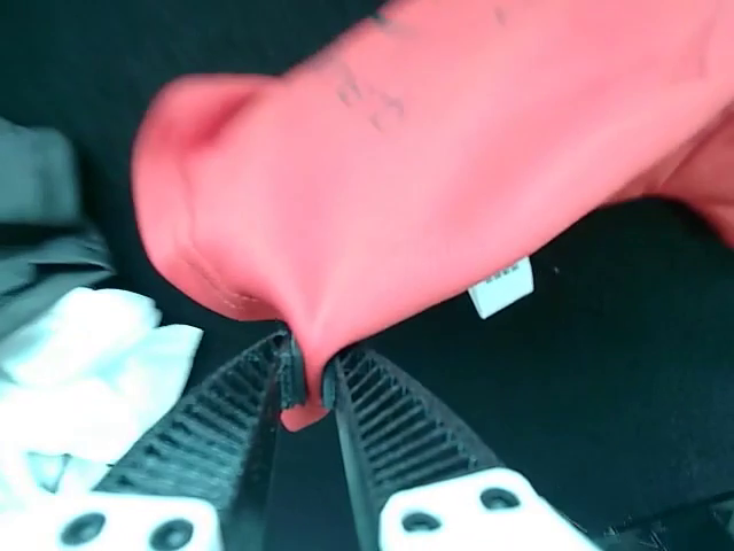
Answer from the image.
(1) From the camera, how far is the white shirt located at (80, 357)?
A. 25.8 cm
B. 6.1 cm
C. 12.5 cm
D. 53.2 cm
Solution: A
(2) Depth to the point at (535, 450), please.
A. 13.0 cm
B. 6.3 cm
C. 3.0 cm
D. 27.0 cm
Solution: D
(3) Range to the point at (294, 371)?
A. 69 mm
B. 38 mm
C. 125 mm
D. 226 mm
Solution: C
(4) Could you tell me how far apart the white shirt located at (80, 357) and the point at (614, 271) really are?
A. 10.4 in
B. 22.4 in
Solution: A
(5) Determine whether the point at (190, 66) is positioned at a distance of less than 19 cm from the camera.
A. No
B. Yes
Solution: A
